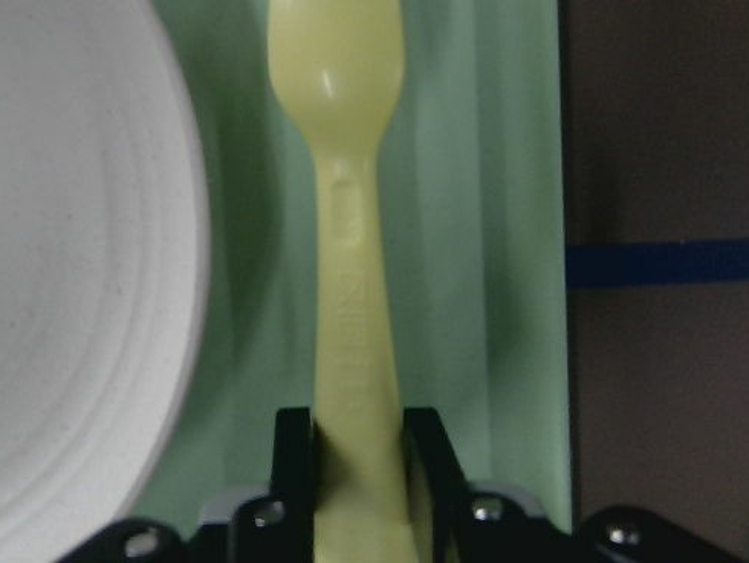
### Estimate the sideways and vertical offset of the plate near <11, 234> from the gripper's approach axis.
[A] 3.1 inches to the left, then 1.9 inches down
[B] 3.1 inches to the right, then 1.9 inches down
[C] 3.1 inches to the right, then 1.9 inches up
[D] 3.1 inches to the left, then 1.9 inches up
D

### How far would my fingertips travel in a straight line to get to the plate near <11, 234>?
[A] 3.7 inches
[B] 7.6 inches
A

